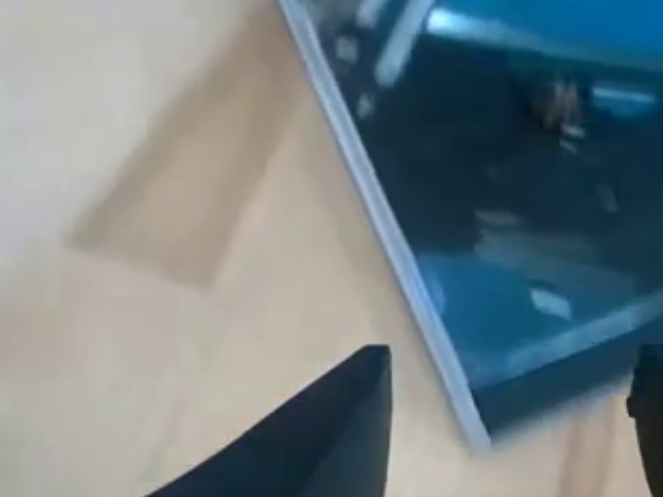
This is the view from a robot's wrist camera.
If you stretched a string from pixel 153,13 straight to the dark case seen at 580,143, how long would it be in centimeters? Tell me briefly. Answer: Straight line: 11.7cm.
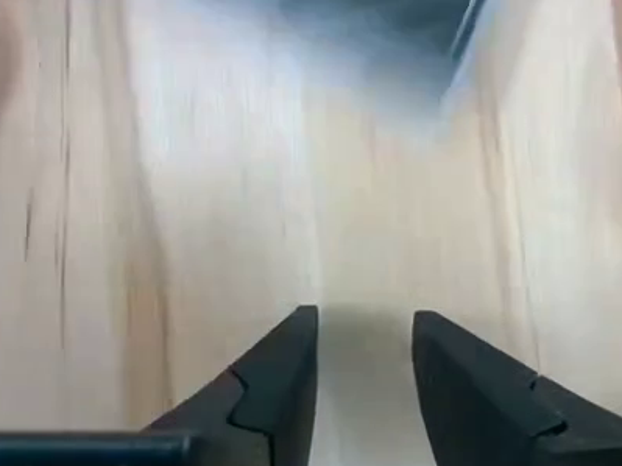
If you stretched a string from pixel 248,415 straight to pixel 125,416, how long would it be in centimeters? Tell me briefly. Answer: Straight line: 6.1cm.
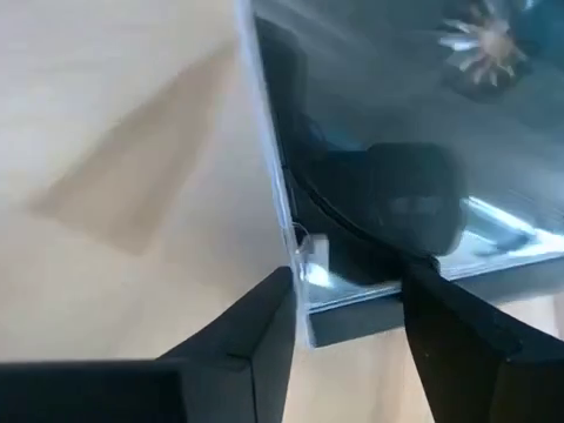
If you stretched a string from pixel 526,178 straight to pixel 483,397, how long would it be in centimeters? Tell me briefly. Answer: Straight line: 9.4cm.
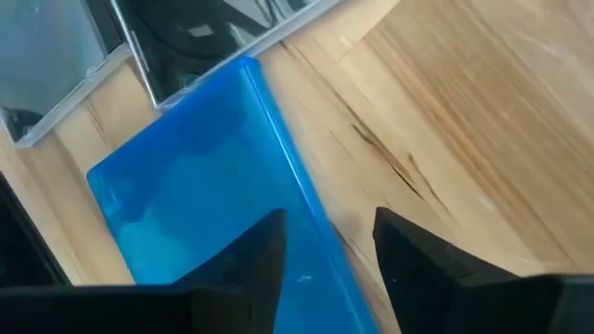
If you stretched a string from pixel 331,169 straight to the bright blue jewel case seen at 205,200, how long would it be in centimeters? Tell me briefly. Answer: Straight line: 6.4cm.
